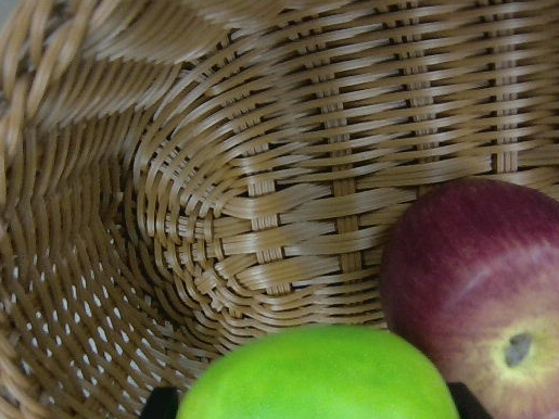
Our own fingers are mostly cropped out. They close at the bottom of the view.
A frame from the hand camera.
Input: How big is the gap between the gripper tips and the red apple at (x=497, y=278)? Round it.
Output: It's 3 inches.
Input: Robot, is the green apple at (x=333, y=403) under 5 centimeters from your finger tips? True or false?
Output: true
